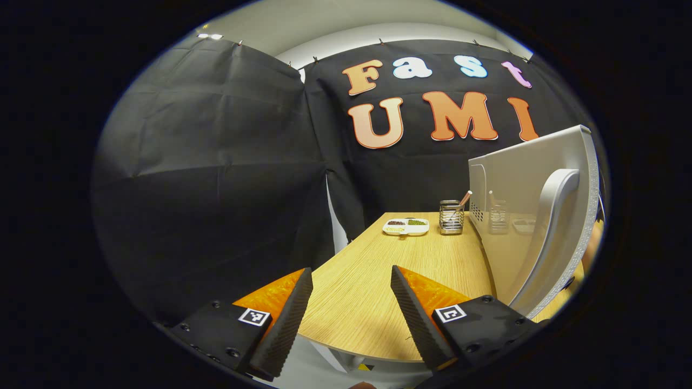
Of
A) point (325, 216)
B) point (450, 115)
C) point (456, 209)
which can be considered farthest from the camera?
point (325, 216)

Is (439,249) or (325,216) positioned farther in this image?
(325,216)

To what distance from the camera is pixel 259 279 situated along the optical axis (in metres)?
0.594

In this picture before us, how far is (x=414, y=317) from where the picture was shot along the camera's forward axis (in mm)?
73

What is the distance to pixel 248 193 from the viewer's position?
0.595 metres

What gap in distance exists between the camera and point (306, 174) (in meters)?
0.904

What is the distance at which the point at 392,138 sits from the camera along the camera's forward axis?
2.684 feet

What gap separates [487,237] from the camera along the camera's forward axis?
0.300 m

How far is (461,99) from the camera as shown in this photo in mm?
595

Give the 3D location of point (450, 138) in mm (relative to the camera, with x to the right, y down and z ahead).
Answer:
(504, -319, 682)

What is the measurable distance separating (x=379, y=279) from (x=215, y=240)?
0.550 m

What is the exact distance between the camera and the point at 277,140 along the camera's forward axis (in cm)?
74.8

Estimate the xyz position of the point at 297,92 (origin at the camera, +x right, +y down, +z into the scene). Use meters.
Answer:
(-0.332, -0.799, 0.929)

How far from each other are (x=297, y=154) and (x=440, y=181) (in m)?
0.748

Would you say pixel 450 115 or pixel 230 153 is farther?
pixel 450 115

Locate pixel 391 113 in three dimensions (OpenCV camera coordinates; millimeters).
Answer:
(239, -500, 790)

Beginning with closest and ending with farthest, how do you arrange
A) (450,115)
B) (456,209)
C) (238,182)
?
1. (456,209)
2. (238,182)
3. (450,115)

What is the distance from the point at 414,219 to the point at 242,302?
27.49 inches

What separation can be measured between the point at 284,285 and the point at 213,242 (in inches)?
21.89

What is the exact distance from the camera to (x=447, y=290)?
0.291 ft

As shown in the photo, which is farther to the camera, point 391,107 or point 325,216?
point 325,216

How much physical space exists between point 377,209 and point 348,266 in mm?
667

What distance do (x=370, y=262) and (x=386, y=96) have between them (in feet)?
3.008
